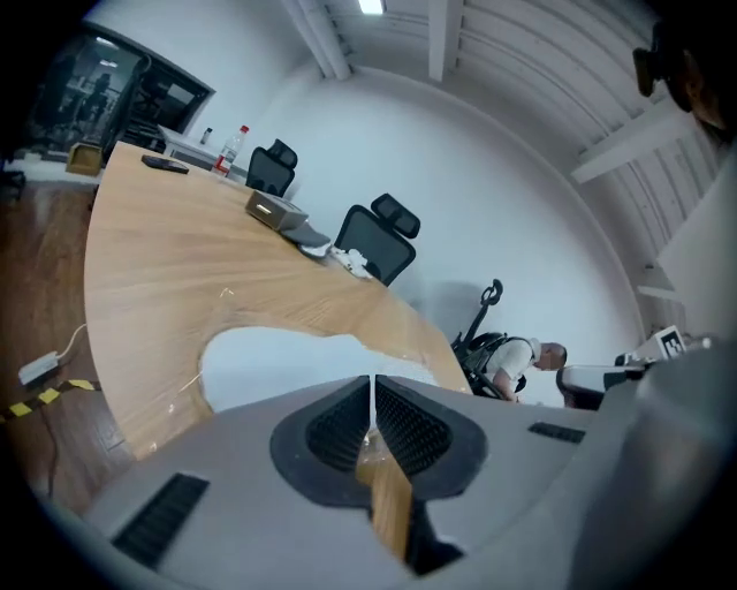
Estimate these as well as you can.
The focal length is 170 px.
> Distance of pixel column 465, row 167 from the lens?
50.9 inches
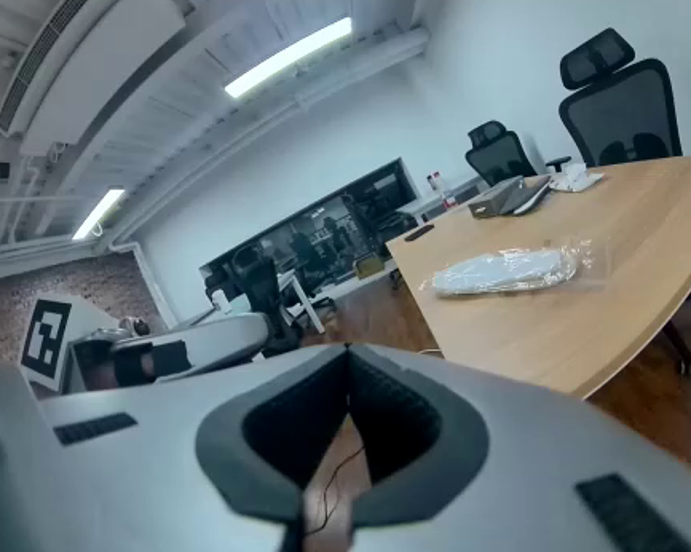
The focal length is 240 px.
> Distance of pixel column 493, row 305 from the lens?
15.0 inches
